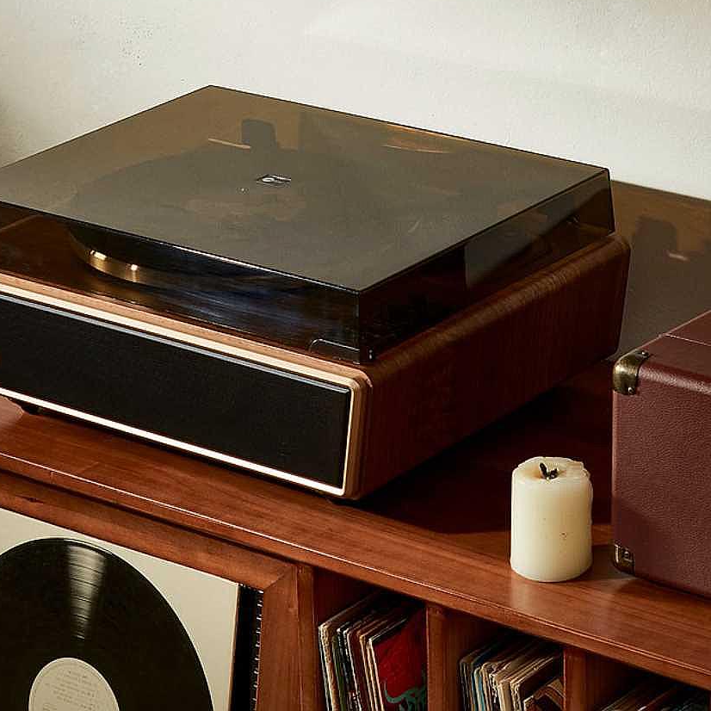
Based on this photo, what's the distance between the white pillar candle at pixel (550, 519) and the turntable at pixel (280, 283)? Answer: Roughly 0.9 feet.
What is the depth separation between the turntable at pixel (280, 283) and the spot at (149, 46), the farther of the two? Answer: Roughly 1.7 feet.
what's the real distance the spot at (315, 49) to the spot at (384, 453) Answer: Roughly 1.8 feet.
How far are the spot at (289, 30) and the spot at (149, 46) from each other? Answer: Roughly 0.5 feet.
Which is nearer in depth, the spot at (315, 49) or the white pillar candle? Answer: The white pillar candle.
